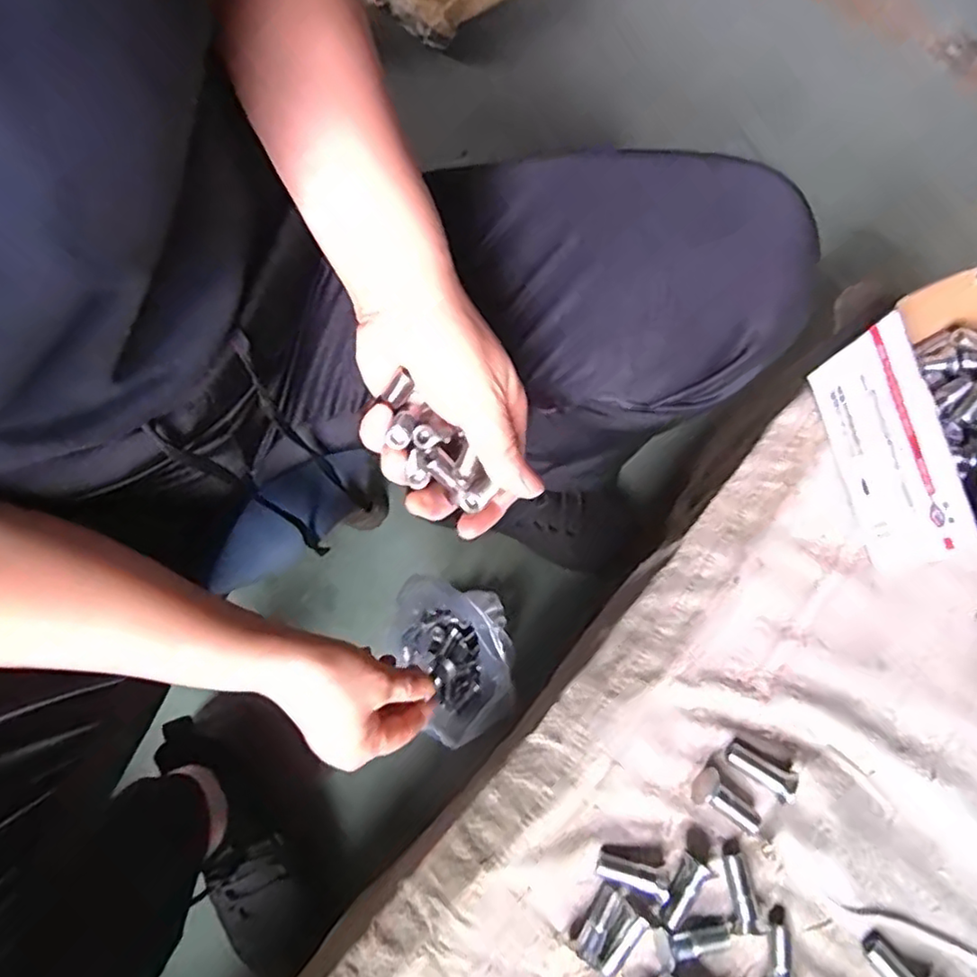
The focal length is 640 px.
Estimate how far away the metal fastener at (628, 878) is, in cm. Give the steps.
Edge pixels: (597, 861), (669, 893)
Physical size ≈ 4.0 cm
Apparent size = sqrt((669 - 597)^2 + (893 - 861)^2) = 79 px
Depth = focal length * physical size / apparent size = 640 * 4.0 / 79 = 32.4 cm
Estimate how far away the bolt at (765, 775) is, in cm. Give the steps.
Edge pixels: (727, 745), (795, 794)
Physical size ≈ 4.4 cm
Apparent size = sqrt((795 - 727)^2 + (794 - 745)^2) = 84 px
Depth = focal length * physical size / apparent size = 640 * 4.4 / 84 = 33.5 cm
